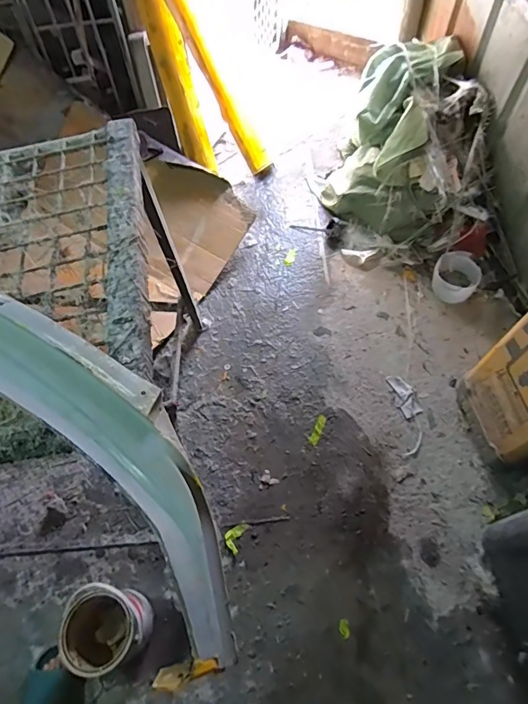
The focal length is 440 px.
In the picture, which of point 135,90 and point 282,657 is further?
point 135,90

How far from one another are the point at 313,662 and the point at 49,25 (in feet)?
6.74

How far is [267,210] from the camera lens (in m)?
1.83

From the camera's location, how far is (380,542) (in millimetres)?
1227

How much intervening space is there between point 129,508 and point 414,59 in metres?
1.80

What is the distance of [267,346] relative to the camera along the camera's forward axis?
1.52 m

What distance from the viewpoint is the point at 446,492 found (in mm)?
1281

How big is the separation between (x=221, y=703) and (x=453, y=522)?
756 mm

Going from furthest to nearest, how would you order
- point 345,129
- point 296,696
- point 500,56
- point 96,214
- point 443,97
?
point 345,129 > point 443,97 > point 500,56 > point 296,696 > point 96,214

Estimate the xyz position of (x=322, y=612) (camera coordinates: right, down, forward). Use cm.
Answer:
(15.2, 68.0, 115.5)

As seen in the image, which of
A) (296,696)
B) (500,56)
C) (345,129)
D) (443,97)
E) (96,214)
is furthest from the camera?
(345,129)

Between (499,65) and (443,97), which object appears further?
(443,97)

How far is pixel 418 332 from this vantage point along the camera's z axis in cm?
152.6

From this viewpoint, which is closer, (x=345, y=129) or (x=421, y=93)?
(x=421, y=93)

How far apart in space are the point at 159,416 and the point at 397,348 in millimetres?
1121

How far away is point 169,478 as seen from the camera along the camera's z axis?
1.661ft

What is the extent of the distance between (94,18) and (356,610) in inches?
77.98

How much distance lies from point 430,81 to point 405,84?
0.323ft

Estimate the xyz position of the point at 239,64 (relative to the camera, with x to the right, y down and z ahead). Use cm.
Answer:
(-10.5, -124.8, 191.8)

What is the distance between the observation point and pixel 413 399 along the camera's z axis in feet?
4.63

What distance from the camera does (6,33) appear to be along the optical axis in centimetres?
145.8

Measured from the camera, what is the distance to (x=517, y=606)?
1096 mm

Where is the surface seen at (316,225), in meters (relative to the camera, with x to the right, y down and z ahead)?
(0.209, -0.507, 1.768)
